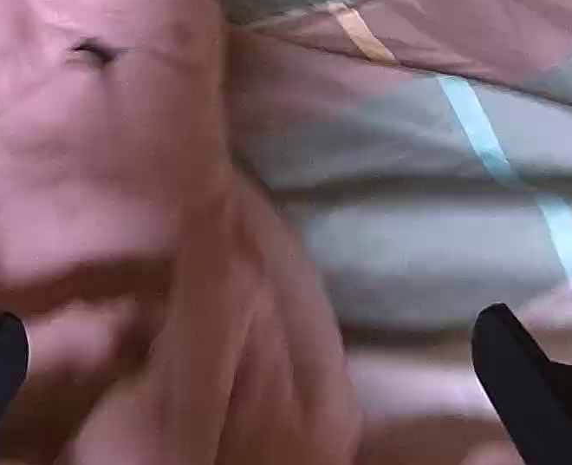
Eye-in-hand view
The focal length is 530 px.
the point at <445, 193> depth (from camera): 10.1 in
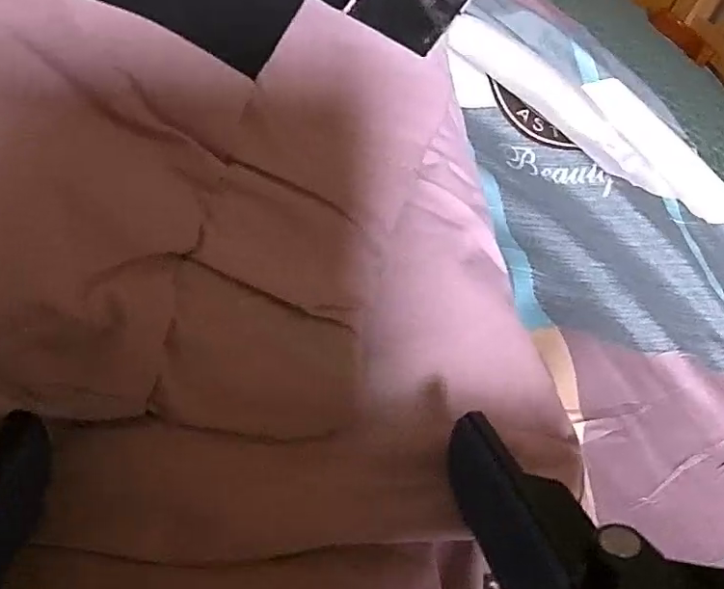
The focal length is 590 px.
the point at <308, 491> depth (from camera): 4.3 in
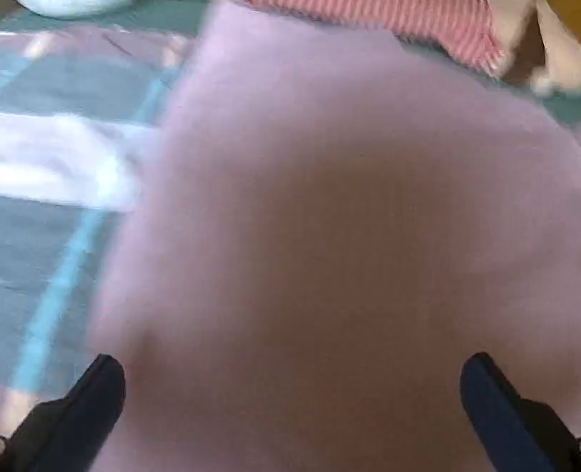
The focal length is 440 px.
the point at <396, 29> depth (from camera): 31.9 in
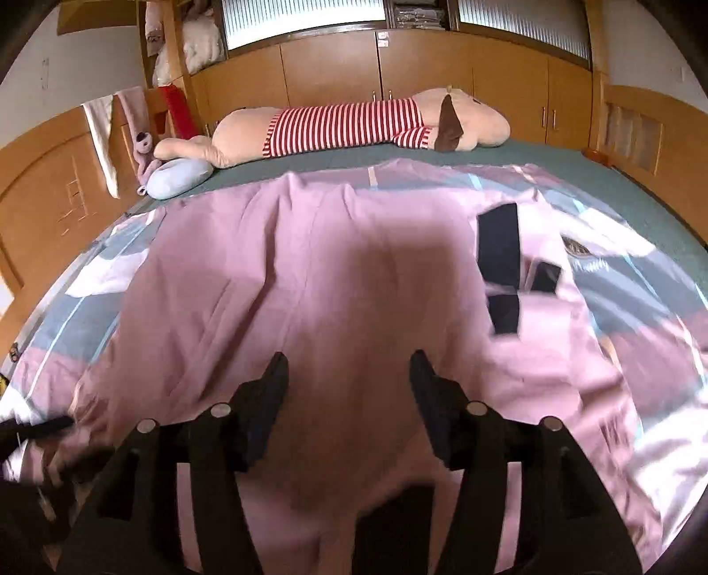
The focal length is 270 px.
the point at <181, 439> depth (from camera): 2.4 in
